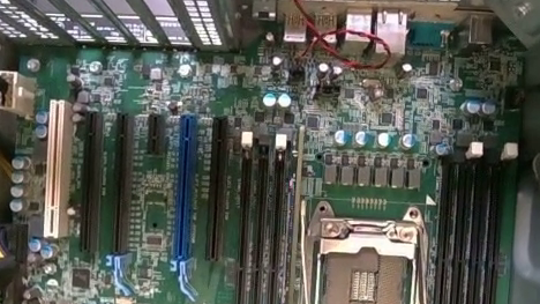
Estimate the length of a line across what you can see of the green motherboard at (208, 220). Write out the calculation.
Physical size ≈ 30.8 cm
Endpoints: (28, 227), (513, 210)
Size in the image = √((513 − 28)² + (227 − 210)²) = 485 px
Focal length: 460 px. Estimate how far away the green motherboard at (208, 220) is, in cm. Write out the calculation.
Distance = focal length × physical size / size in the image = 460 × 30.8 / 485 = 29.2 cm
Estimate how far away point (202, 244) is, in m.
0.291
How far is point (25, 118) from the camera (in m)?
0.291
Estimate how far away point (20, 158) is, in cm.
28.7
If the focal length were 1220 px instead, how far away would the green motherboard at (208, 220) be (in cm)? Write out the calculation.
Distance = focal length × physical size / size in the image = 1220 × 30.8 / 485 = 77.5 cm
